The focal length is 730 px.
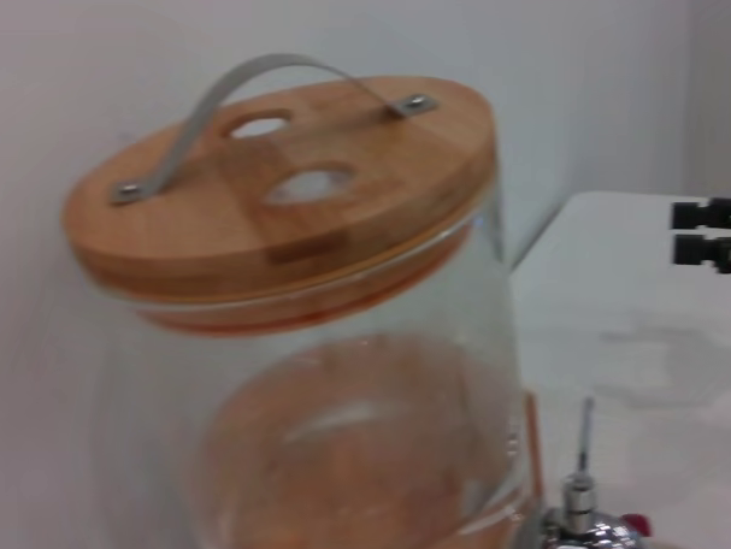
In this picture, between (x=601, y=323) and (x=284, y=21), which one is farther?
(x=601, y=323)

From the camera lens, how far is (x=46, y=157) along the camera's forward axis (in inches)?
10.78

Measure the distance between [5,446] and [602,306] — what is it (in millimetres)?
474

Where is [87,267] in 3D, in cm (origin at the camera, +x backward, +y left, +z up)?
(-22.7, 8.6, 0.2)

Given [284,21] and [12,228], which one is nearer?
[12,228]

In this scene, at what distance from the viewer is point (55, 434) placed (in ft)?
0.984

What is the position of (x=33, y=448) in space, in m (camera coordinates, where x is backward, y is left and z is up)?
(-0.294, 0.133, -0.070)

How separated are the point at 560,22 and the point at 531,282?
0.237 m

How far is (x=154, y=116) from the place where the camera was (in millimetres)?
314

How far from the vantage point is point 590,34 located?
73.6cm

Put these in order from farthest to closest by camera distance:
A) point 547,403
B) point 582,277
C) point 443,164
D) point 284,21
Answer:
point 582,277, point 547,403, point 284,21, point 443,164

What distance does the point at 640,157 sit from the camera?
0.954 metres

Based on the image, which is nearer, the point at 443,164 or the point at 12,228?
the point at 443,164

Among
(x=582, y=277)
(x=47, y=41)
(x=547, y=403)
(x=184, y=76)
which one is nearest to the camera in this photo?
(x=47, y=41)

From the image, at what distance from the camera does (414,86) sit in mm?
283

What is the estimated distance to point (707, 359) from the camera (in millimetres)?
535

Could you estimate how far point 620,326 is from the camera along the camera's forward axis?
587 millimetres

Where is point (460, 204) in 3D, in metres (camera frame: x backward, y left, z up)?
(-0.214, -0.028, 0.021)

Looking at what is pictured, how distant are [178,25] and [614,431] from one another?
1.210 feet

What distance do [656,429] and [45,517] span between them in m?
0.370

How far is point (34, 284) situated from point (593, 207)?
0.605 m

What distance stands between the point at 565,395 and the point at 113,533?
1.076ft

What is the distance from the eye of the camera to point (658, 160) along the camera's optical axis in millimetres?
1013
